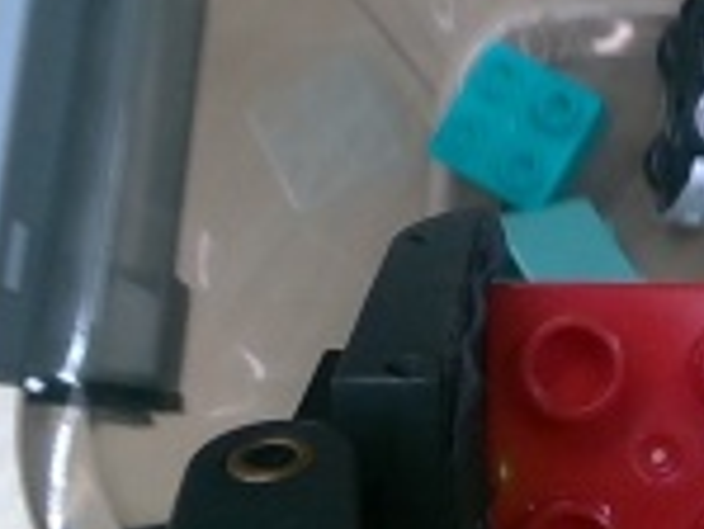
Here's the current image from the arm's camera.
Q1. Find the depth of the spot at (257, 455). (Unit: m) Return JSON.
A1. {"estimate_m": 0.077}

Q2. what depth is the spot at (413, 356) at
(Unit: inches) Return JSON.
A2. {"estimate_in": 3.1}

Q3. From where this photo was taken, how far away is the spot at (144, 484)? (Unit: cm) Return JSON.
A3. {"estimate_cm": 14.0}

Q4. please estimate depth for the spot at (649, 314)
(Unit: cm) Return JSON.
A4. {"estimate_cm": 9.1}

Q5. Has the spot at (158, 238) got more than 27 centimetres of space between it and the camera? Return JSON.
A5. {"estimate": false}

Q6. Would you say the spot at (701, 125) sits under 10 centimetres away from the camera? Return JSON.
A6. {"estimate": false}

